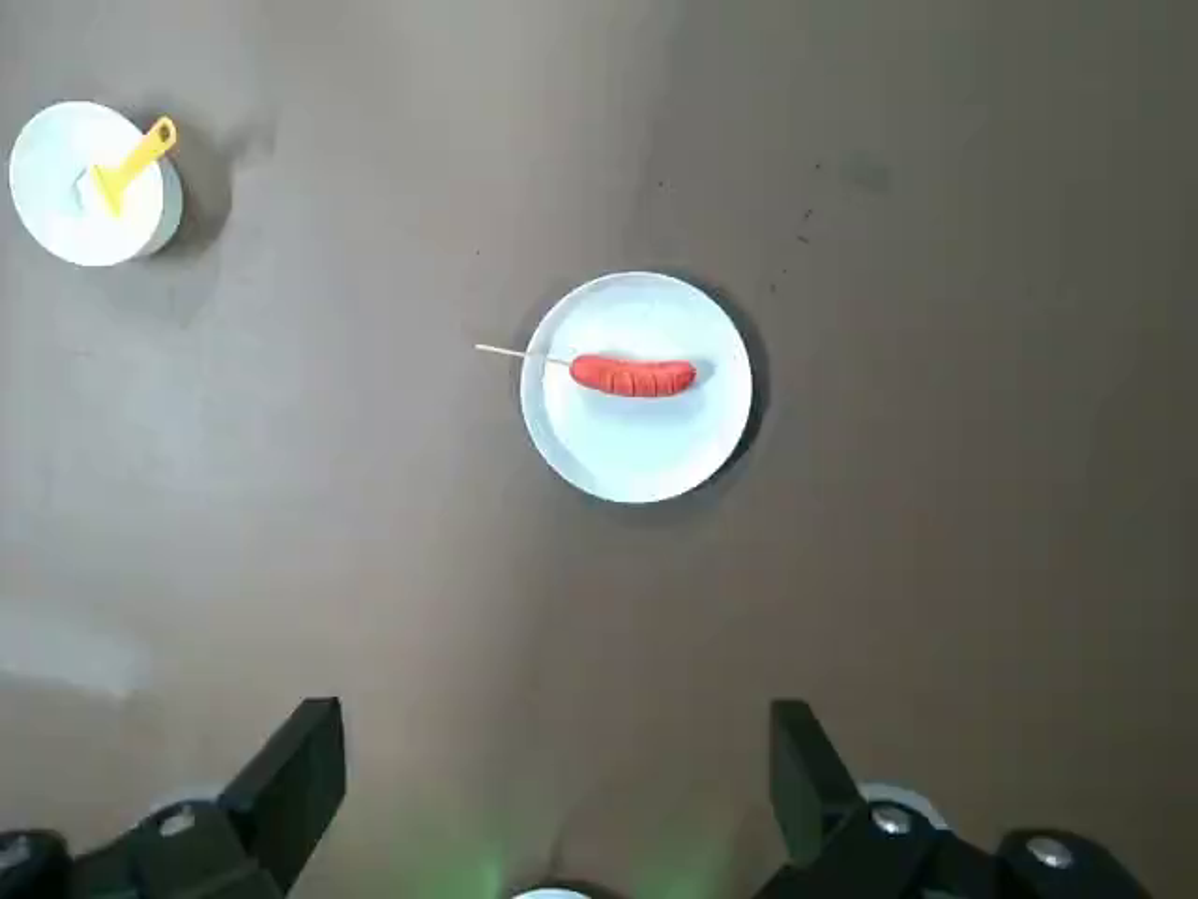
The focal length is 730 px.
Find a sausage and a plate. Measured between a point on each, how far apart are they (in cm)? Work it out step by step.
Sausage: pixel (601, 373), depth ≈ 56.4 cm
Plate: pixel (626, 450), depth ≈ 60.2 cm
Difference across the image ≈ 6.3 cm
Depth difference = 60.2 - 56.4 = 3.8 cm
Total distance = sqrt(difference across the image^2 + depth difference^2) = sqrt(6.3^2 + 3.8^2) = 7.4 cm
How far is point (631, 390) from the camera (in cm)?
56.9
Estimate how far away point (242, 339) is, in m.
0.604
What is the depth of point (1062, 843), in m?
0.090
